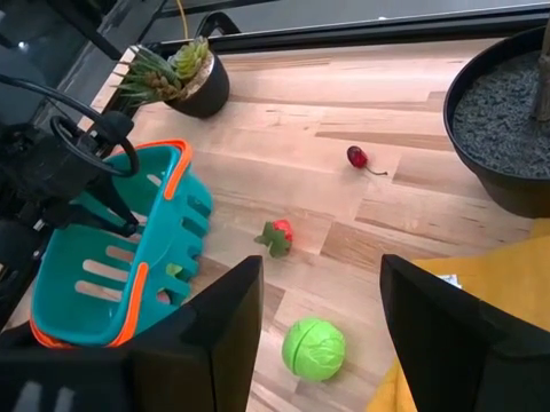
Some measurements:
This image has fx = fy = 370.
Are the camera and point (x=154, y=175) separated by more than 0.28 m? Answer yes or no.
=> yes
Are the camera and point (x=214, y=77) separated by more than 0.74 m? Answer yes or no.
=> no
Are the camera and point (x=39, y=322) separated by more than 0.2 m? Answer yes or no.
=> yes
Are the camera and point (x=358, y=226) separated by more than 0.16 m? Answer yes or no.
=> yes
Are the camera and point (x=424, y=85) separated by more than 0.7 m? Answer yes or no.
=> no
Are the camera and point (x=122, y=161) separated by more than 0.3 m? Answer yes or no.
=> yes
